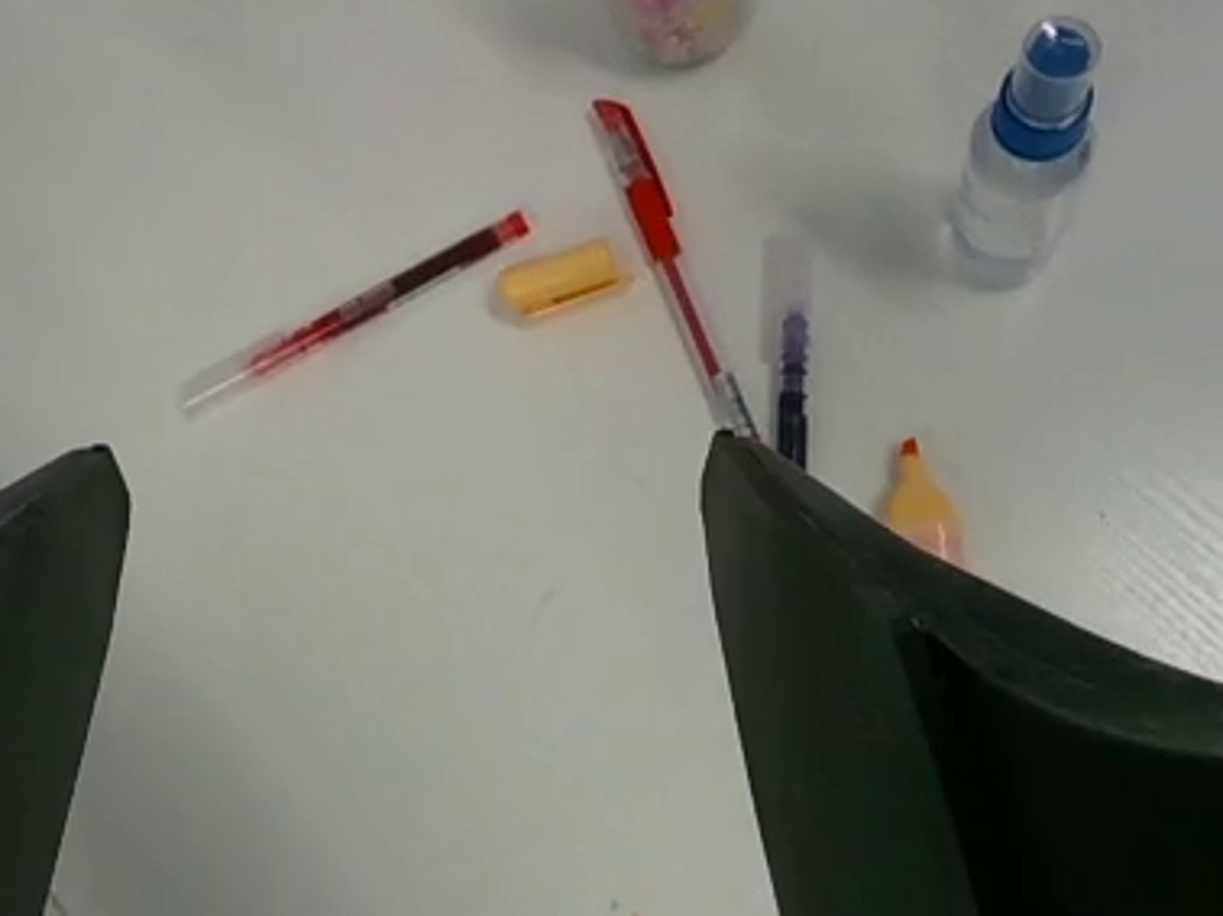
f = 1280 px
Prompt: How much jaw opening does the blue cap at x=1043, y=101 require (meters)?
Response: My estimate is 0.019 m.

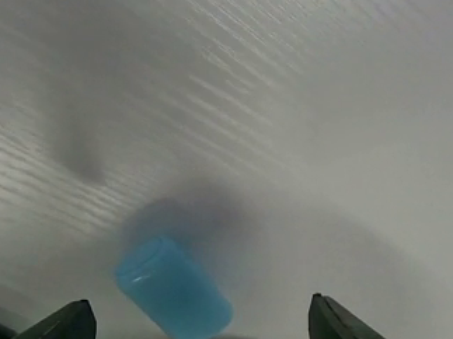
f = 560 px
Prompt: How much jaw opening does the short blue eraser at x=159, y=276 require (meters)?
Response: My estimate is 0.024 m.

